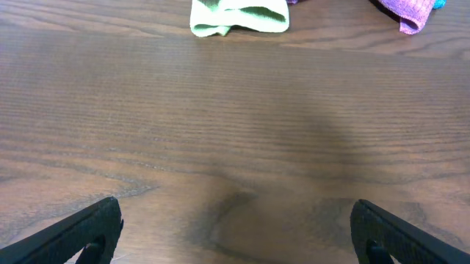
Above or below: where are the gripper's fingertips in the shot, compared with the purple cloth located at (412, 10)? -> Below
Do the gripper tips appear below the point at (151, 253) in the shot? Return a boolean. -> False
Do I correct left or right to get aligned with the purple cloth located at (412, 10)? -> right
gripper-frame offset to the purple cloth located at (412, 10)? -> Right: 8.6 inches, up: 3.4 inches, forward: 10.1 inches
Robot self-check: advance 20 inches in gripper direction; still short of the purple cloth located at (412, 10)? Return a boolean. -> False
